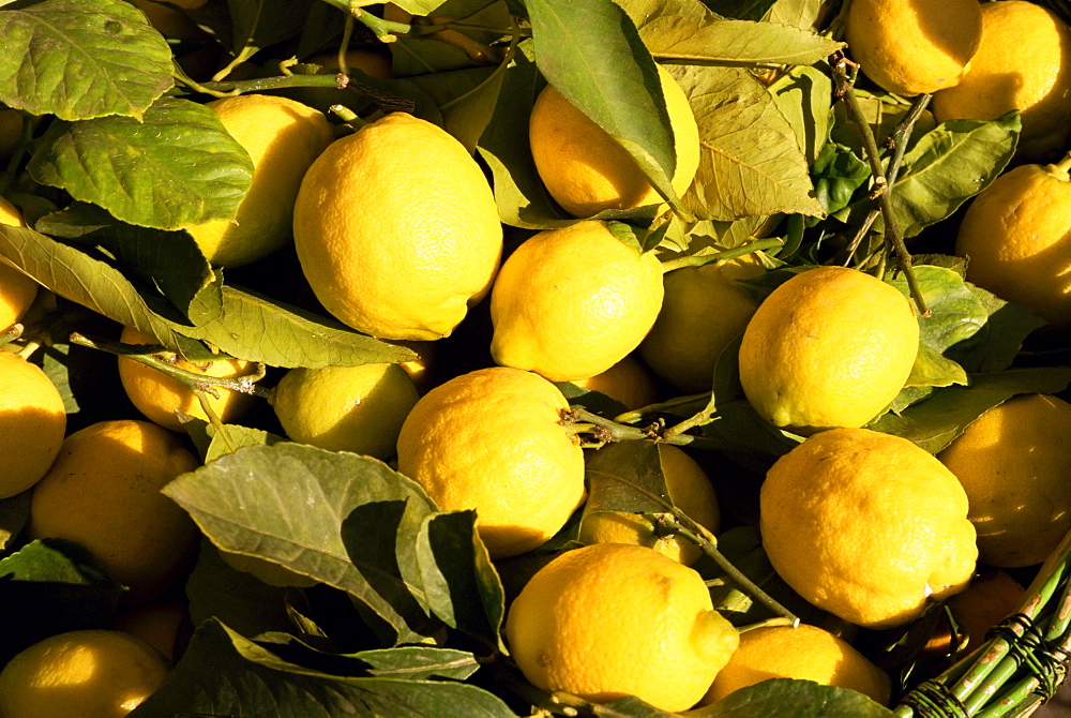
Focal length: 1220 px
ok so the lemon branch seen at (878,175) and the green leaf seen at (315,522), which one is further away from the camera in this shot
the lemon branch
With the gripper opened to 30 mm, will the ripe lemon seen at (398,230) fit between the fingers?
no
